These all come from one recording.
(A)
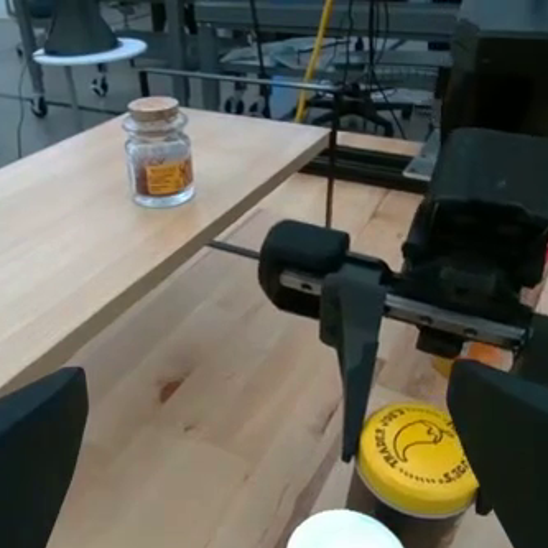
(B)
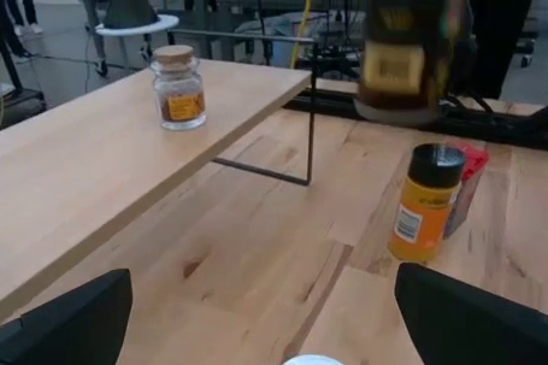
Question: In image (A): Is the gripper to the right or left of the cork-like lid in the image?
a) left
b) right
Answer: b

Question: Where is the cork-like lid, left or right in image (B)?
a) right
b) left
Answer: b

